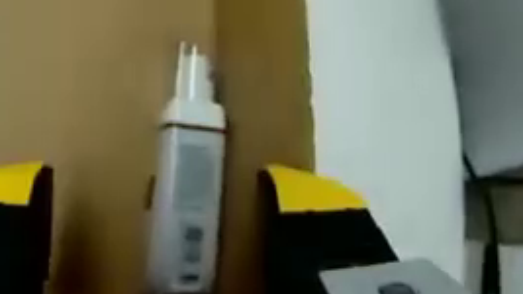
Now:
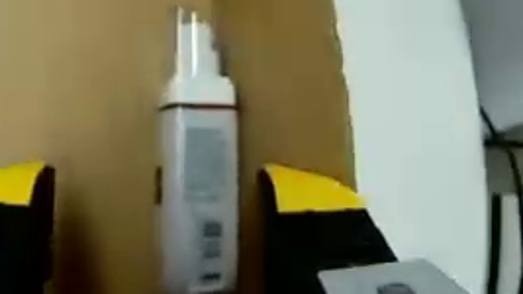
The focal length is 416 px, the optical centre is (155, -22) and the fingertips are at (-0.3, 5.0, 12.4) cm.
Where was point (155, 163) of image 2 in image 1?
[150, 174]
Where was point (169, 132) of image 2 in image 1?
[164, 148]
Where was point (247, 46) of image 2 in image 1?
[239, 78]
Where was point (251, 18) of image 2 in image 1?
[244, 54]
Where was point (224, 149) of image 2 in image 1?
[211, 167]
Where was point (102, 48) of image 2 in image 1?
[112, 69]
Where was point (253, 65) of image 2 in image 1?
[242, 95]
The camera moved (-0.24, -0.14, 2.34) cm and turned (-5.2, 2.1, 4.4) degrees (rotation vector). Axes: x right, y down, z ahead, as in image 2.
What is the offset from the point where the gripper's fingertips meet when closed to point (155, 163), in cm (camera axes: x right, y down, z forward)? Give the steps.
Match in image 1: (150, 174)
Lens distortion: too large to triangulate
Estimated depth ≈ 15.9 cm
Right of the camera ≈ 0.0 cm
Down from the camera ≈ 7.6 cm
From the fingertips = (right, down, depth) - fingertips = (0.0, 7.6, 15.9) - (-0.3, 5.0, 12.4) = (0.3, 2.6, 3.5) cm
Would closing now pinch that exact spot? no
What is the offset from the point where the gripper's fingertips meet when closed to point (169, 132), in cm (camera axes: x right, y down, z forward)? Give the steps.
Match in image 1: (164, 148)
Lens distortion: too large to triangulate
Estimated depth ≈ 14.4 cm
Right of the camera ≈ 0.5 cm
Down from the camera ≈ 5.6 cm
From the fingertips = (right, down, depth) - fingertips = (0.5, 5.6, 14.4) - (-0.3, 5.0, 12.4) = (0.8, 0.6, 2.0) cm
Would closing now pinch that exact spot? no
